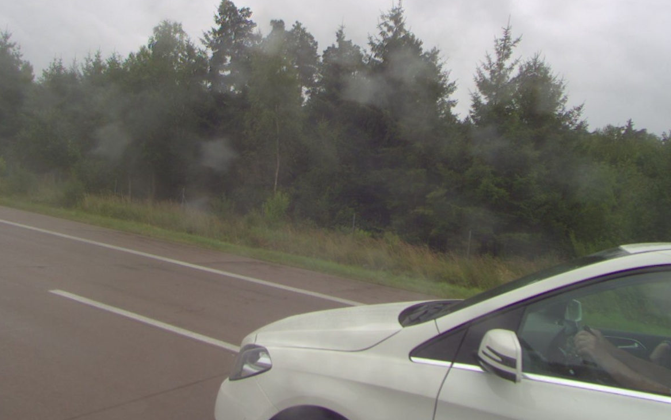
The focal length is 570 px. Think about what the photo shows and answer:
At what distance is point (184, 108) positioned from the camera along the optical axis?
118 ft

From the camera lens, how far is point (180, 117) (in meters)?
36.0

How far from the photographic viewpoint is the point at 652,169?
21606 mm

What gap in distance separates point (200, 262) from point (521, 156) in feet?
56.3

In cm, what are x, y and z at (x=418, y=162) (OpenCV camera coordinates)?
(382, -213, 2653)

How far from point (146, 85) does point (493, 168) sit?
19.9m

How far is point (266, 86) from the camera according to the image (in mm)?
28730

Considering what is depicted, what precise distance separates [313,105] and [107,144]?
18015 millimetres

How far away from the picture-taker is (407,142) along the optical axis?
3171cm

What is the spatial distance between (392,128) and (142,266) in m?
20.8

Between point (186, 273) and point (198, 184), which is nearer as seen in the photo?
point (186, 273)

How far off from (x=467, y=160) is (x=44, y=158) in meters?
30.6

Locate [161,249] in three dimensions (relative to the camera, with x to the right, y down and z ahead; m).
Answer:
(-3.90, 0.86, 12.53)

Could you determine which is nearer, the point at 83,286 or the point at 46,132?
the point at 83,286

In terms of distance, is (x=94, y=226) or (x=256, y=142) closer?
(x=94, y=226)

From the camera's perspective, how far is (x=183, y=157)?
3199cm

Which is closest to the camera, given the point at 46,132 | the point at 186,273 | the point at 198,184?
the point at 186,273

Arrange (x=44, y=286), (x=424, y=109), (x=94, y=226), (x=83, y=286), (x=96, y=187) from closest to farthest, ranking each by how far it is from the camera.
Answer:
(x=44, y=286)
(x=83, y=286)
(x=94, y=226)
(x=424, y=109)
(x=96, y=187)

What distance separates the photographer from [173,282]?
8756 mm

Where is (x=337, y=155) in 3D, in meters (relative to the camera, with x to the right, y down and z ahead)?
(0.06, -3.43, 37.20)

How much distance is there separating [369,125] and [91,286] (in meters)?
26.0

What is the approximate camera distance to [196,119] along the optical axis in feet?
103

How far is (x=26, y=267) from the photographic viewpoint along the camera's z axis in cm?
813
